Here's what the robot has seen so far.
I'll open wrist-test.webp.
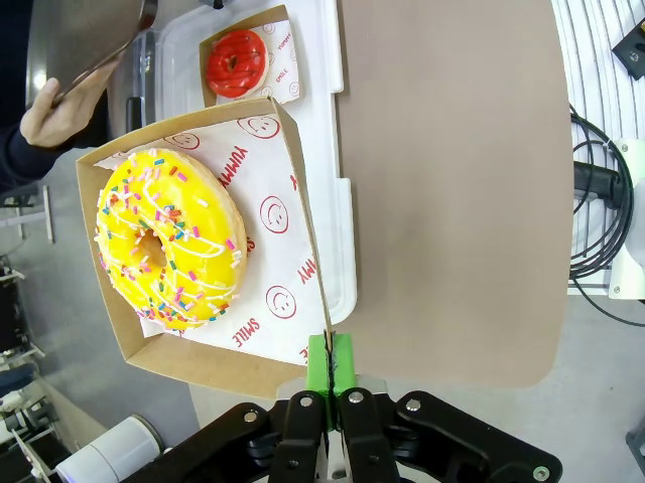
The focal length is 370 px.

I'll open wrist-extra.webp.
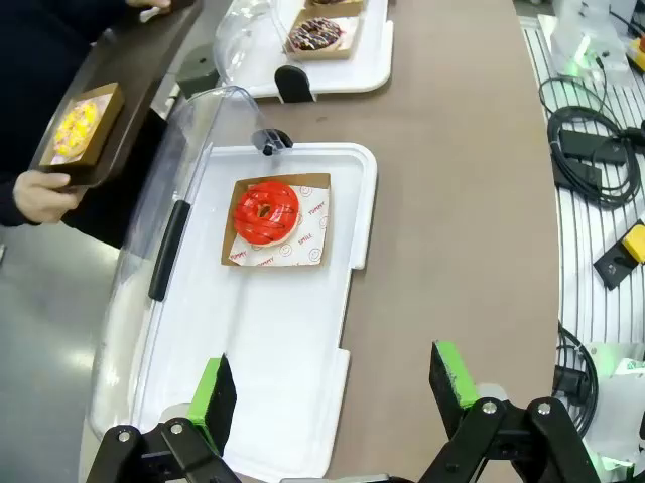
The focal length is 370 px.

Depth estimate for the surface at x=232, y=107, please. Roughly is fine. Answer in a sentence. Looking through the camera, the surface at x=232, y=107 is about 395mm away.
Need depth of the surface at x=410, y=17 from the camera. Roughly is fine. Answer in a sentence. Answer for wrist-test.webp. The distance between the lens and the surface at x=410, y=17 is 353mm.
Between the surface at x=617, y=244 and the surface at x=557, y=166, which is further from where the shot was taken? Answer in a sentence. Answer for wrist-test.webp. Looking at the surface at x=557, y=166 and the surface at x=617, y=244, the one further back is the surface at x=617, y=244.
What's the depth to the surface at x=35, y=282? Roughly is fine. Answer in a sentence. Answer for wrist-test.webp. The surface at x=35, y=282 is at a depth of 2951mm.
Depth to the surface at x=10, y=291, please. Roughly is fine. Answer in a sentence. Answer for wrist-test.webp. Relative to the camera, the surface at x=10, y=291 sits at a depth of 3423mm.
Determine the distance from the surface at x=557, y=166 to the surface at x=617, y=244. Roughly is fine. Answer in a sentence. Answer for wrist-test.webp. The real-world distance between the surface at x=557, y=166 and the surface at x=617, y=244 is approximately 185mm.
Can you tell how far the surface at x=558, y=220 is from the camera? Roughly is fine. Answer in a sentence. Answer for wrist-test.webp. The estimated depth of the surface at x=558, y=220 from the camera is 339mm.
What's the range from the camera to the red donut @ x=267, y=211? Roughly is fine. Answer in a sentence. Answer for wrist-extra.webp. Measured from the camera, the red donut @ x=267, y=211 is 490mm away.
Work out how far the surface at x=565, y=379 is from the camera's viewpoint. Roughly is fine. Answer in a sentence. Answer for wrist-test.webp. The depth of the surface at x=565, y=379 is 1073mm.
